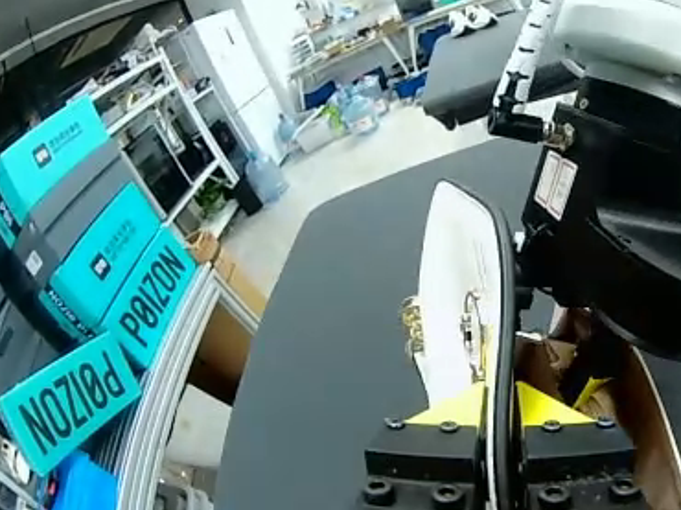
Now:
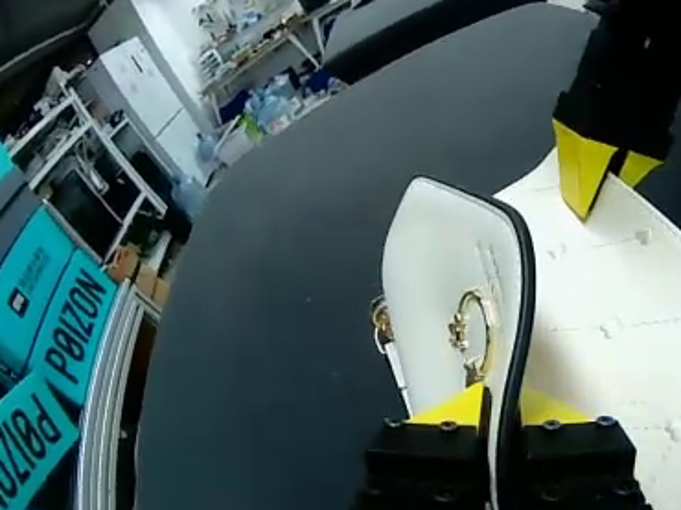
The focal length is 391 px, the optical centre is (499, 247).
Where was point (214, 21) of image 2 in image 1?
[311, 8]
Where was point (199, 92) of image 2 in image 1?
[287, 75]
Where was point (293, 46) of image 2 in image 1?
[386, 49]
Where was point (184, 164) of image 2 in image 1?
[263, 142]
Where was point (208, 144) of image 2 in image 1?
[289, 127]
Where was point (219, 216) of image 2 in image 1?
[323, 249]
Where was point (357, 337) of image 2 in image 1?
hidden
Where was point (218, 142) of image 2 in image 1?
[298, 127]
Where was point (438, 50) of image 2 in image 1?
hidden
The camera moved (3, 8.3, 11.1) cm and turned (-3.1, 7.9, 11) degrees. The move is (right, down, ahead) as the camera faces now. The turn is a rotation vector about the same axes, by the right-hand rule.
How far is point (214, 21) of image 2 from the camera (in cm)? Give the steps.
Match in image 1: (311, 8)
Lens distortion: too large to triangulate
Estimated depth: about 299.1 cm
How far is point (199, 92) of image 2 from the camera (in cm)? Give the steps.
Match in image 1: (287, 75)
Lens distortion: too large to triangulate
Estimated depth: about 317.0 cm
